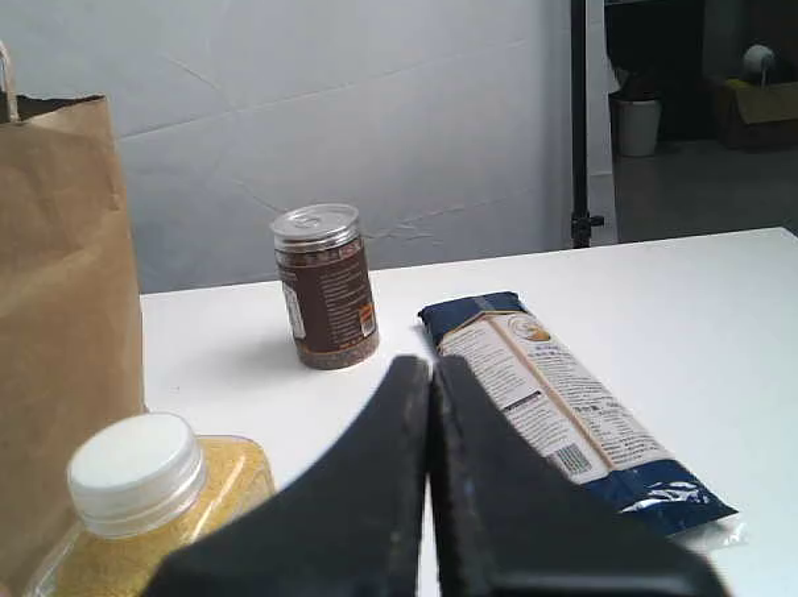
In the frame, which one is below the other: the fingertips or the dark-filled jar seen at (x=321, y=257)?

the fingertips

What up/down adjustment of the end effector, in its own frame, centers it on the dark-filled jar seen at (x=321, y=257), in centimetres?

down by 10.6 centimetres

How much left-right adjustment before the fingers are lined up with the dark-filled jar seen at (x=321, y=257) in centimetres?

left by 7.5 centimetres

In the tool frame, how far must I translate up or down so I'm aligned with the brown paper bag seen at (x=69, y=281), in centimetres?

down by 5.5 centimetres

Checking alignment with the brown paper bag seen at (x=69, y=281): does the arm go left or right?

left

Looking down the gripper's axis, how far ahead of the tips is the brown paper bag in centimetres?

20.6 centimetres

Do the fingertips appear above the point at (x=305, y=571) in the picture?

yes

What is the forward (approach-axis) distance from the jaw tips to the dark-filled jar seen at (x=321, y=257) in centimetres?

37.2 centimetres

